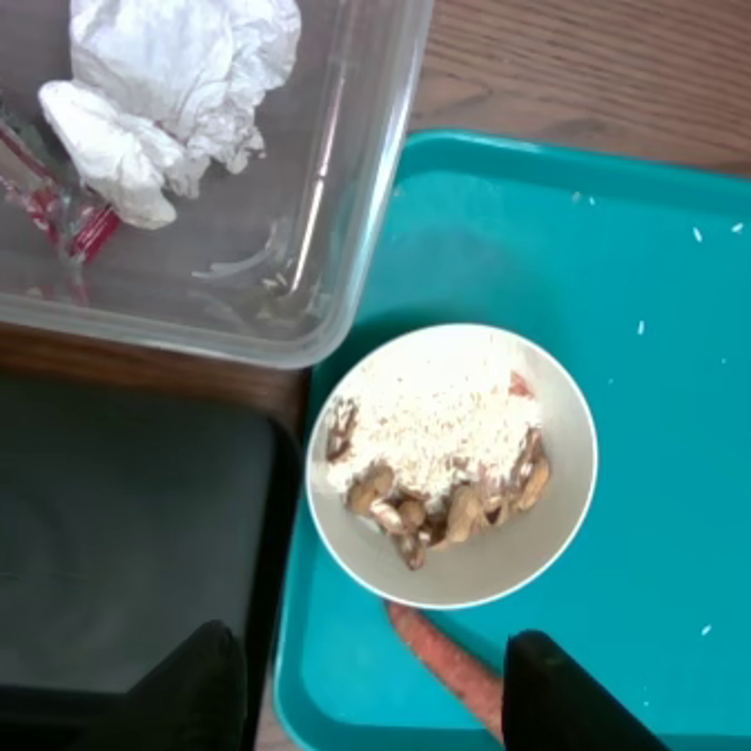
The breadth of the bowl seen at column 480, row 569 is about 121 mm.
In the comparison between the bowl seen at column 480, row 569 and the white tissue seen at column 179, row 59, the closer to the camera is the white tissue.
